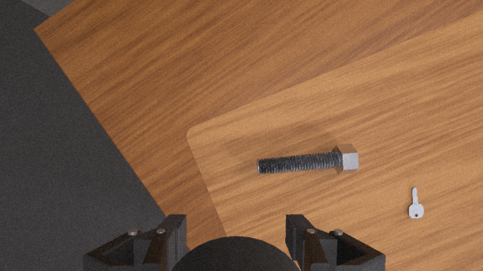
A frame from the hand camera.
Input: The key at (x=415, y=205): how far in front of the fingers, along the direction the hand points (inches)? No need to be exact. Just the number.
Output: 5
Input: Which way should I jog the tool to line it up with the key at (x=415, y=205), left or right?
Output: right
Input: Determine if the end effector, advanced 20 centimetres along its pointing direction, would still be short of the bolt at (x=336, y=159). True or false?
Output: false
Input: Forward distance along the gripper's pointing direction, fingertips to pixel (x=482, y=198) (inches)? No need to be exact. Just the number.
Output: 5
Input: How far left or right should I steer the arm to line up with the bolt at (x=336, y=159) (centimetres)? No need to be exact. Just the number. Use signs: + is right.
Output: 11
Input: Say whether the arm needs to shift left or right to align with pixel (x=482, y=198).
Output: right
